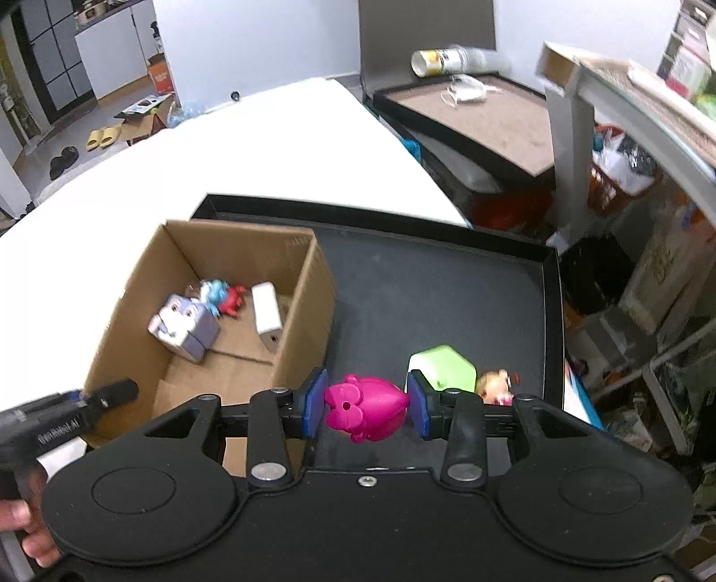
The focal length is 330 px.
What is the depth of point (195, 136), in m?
0.511
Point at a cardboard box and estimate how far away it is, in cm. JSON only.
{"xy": [237, 253], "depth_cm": 27.6}
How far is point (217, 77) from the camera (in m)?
1.195
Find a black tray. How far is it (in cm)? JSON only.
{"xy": [416, 285], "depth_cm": 33.9}
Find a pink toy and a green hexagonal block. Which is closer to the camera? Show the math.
Pink toy: at (366, 407), depth ≈ 12.7 cm
Green hexagonal block: at (441, 364), depth ≈ 25.0 cm
Depths: 12.7 < 25.0
Closer: pink toy
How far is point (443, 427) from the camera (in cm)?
9.4
